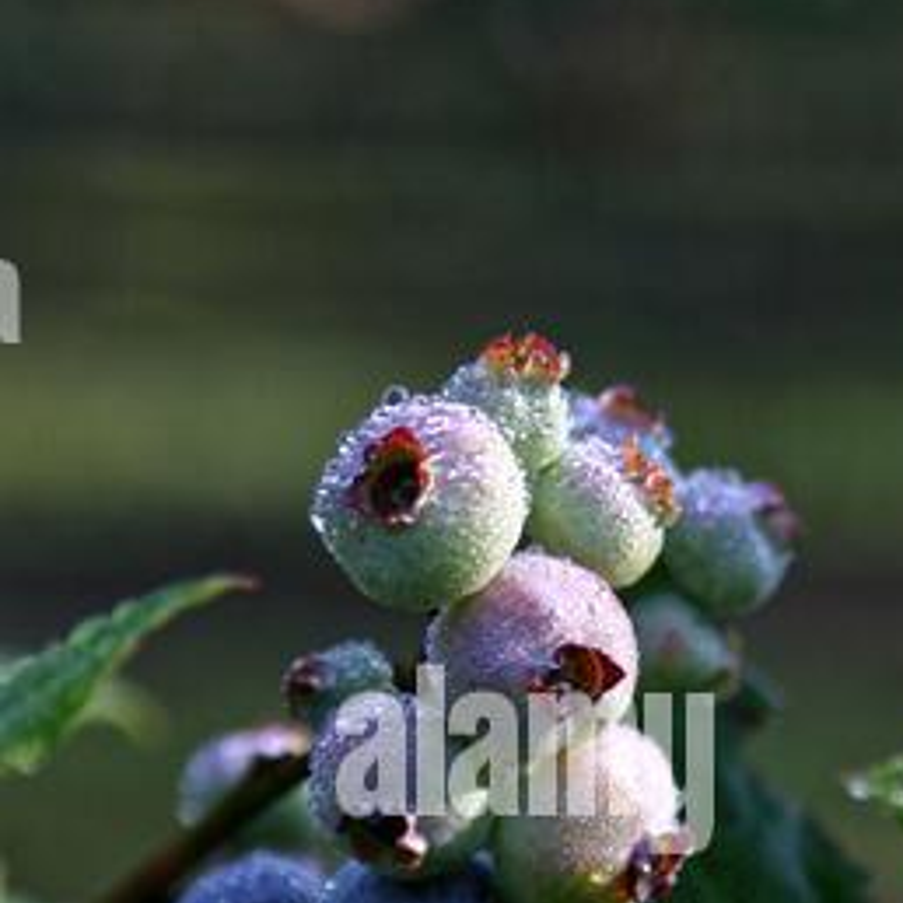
how far apart the blueberry calyx crown @ (393, 477) and the ripening blueberry @ (421, 502)
In m, please. Digits only.
=> 0.005
How far is the point at (488, 855) located from the blueberry cluster @ (526, 635)? In m, please. Digits only.
=> 0.030
Can you measure the point at (428, 782) to the point at (659, 701)? In m, please. Digits only.
=> 0.049
In terms of depth, which comes first from the camera: the point at (659, 701) or the blueberry cluster @ (526, 635)?
=> blueberry cluster @ (526, 635)
How far is the ripening blueberry @ (421, 502) from where the picture was taken? In m, please. Digits only.
=> 0.292
